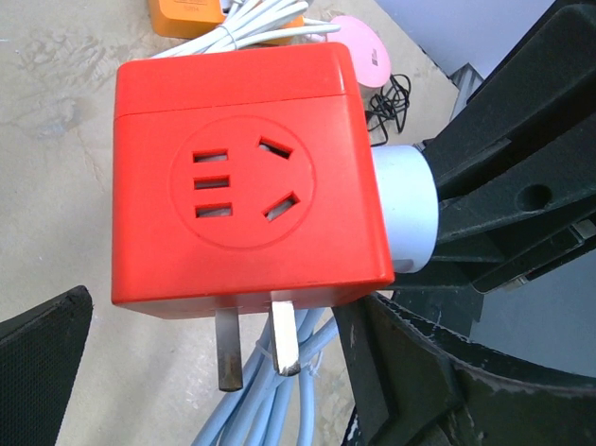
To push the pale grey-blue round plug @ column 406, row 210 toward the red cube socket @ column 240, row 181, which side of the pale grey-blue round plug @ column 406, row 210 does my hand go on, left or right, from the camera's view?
right

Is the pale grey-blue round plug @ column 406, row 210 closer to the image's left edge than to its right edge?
no

